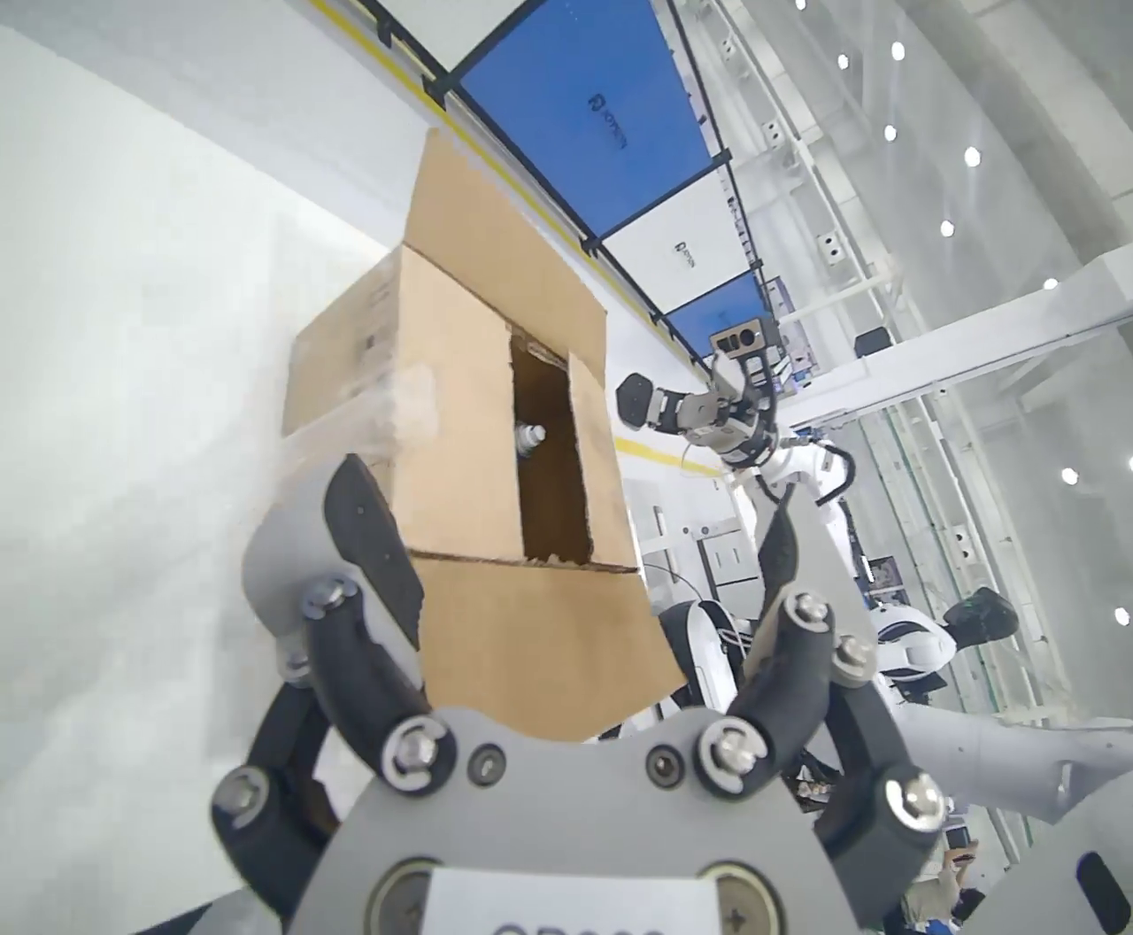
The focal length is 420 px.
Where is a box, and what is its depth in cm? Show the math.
Position in the image: (470, 332)
Edges: (381, 262), (633, 713)
Size in the image = sqrt((633 - 381)^2 + (713 - 262)^2) = 517 px
True size ≈ 39.8 cm
Distance from the camera = focal length * true size / size in the image = 420 * 39.8 / 517 = 32.3 cm
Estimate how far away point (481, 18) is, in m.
1.712
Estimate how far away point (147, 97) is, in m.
0.807
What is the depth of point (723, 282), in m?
3.928
